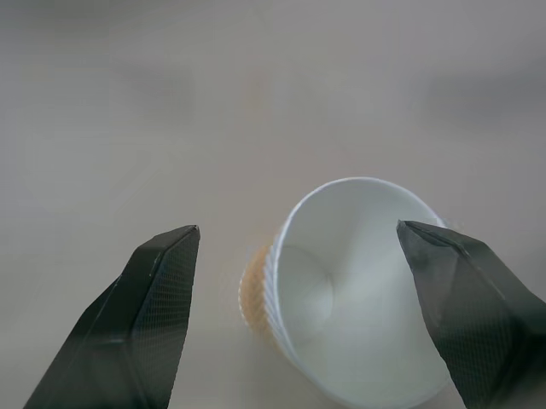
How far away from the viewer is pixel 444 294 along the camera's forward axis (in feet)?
0.255

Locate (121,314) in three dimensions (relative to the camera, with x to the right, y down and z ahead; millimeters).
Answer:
(-26, 19, 60)

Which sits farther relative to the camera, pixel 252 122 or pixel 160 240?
pixel 252 122

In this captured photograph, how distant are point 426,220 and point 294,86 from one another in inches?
6.64

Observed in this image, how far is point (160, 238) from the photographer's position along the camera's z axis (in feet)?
0.276

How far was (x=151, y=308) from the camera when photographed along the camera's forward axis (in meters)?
0.065

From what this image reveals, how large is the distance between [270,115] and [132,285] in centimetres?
19.2

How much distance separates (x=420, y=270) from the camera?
0.090 meters

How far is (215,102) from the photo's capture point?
0.226 m

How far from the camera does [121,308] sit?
6.1cm

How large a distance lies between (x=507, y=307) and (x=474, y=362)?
0.052 ft

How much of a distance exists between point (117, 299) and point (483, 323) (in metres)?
0.071

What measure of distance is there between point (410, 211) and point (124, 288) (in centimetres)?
9.5

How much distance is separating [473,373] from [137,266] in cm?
7.3

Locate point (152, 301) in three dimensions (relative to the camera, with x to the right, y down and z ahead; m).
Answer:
(-0.023, 0.018, 0.065)

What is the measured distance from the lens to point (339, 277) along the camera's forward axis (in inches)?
7.49

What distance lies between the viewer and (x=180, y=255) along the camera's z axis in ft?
0.273

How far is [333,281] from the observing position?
195 millimetres

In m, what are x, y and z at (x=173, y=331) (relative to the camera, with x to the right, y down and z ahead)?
(-0.022, 0.029, 0.078)
